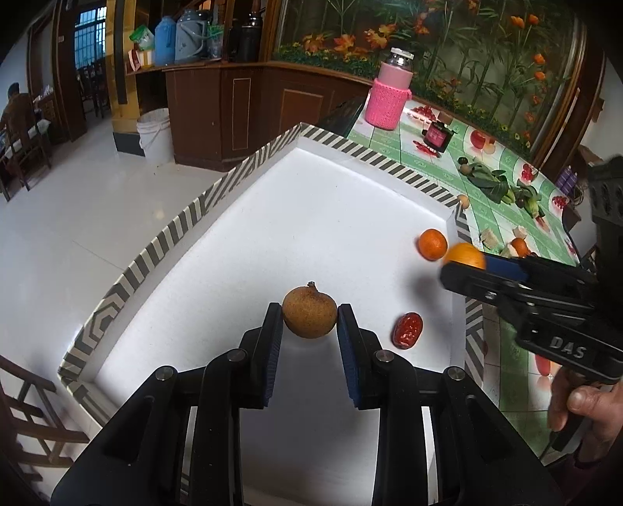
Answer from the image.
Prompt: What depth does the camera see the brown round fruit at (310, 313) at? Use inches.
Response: Its depth is about 4.2 inches.

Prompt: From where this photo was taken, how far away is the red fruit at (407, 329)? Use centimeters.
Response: 14.9 centimeters from the camera.

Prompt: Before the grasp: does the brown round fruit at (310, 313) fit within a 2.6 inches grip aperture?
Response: Yes.

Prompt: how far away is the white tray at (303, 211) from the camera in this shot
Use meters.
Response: Estimated at 0.215 meters.

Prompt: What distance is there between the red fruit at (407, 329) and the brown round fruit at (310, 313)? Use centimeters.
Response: Around 8.3 centimeters, point to point.

